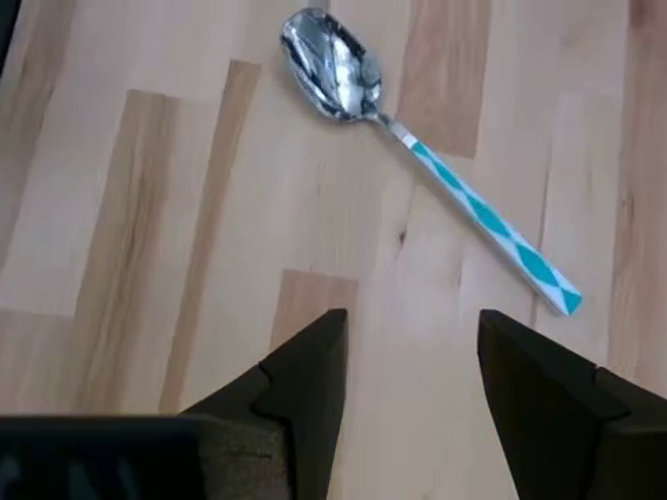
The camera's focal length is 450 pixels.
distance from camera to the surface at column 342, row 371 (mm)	98
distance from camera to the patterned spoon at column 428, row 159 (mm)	222
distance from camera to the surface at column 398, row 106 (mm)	235
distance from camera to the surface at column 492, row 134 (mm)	238
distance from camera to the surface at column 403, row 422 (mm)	214
